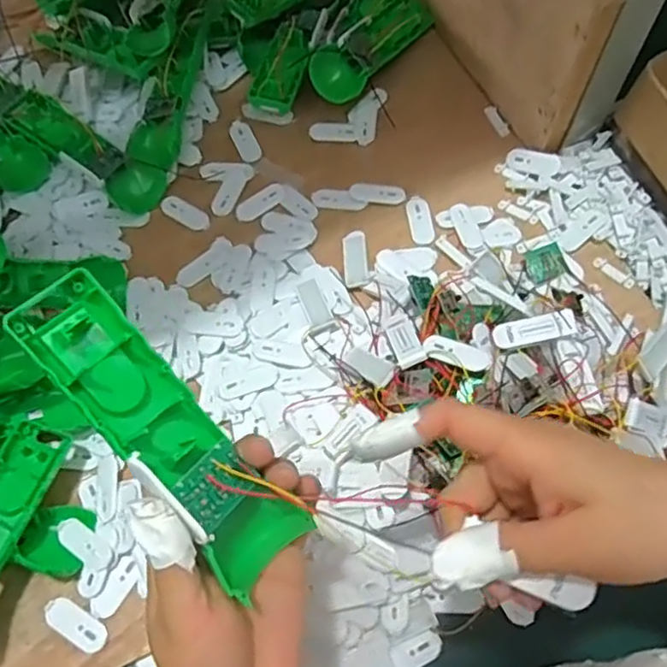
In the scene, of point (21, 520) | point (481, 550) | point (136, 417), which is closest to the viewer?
point (481, 550)

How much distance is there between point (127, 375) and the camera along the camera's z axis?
0.299m

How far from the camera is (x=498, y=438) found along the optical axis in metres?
0.277

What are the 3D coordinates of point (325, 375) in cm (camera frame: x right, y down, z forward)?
(-0.6, 3.3, 51.0)

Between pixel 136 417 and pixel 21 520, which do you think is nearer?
pixel 136 417

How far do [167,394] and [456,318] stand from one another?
25.6 centimetres

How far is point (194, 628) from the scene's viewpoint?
0.906 ft

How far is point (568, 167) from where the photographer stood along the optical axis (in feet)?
1.892

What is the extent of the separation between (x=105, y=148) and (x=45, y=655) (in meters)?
0.399

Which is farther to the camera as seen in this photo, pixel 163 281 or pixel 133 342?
pixel 163 281

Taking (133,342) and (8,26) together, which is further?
(8,26)

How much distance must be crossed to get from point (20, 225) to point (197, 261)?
16.1 cm

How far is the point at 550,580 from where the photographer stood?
27.7 cm

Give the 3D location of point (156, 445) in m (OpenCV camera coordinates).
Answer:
(-0.081, 0.051, 0.302)

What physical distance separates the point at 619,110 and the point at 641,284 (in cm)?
14.5

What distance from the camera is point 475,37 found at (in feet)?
1.936

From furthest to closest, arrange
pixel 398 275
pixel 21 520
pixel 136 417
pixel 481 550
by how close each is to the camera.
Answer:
pixel 398 275
pixel 21 520
pixel 136 417
pixel 481 550

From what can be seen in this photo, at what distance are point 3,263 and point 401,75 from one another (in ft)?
1.281

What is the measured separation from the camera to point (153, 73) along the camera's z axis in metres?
0.587

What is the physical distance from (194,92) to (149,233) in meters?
0.147

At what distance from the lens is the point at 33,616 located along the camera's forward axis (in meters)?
0.465

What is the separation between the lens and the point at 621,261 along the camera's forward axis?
1.812 ft

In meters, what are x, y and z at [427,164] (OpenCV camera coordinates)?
(0.085, -0.154, 0.603)
